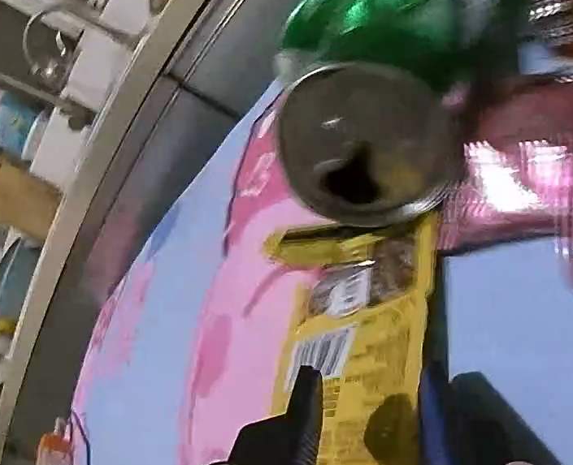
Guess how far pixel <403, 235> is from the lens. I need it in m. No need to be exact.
Looking through the camera, pixel <403, 235> is about 0.16m away.
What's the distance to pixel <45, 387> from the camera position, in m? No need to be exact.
Pixel <45, 387> is at a depth of 1.03m.
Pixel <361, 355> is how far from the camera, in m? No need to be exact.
Seen from the camera, pixel <361, 355> lies at a depth of 0.15m.
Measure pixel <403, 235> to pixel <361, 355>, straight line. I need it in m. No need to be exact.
The estimated distance from pixel <361, 355> to pixel <403, 235> is 0.04m.
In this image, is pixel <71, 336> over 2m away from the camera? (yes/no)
No
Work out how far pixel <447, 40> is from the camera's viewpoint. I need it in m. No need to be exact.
Pixel <447, 40> appears at a camera distance of 0.14m.
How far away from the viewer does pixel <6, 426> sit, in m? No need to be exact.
Pixel <6, 426> lies at roughly 1.11m from the camera.
